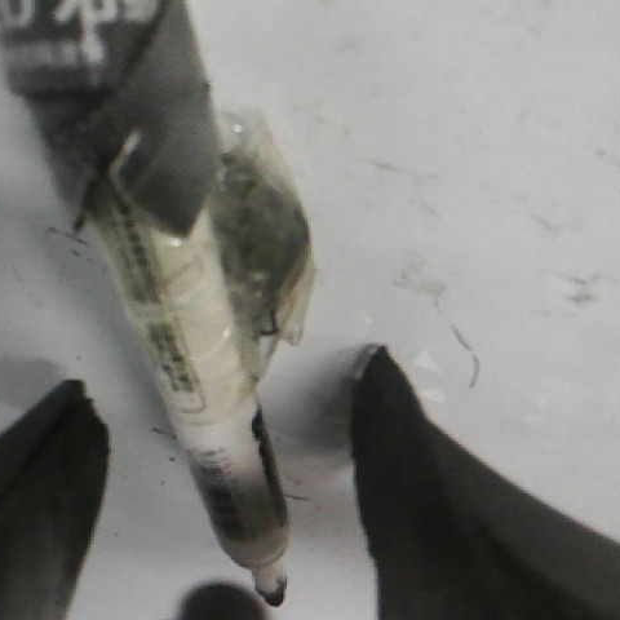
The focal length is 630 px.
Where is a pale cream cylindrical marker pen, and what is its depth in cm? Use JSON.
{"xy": [206, 375], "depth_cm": 9.4}
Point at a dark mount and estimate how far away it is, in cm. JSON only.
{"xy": [109, 92], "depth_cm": 6.7}
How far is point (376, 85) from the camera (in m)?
0.091
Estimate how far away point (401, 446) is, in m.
0.095
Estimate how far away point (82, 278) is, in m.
0.118
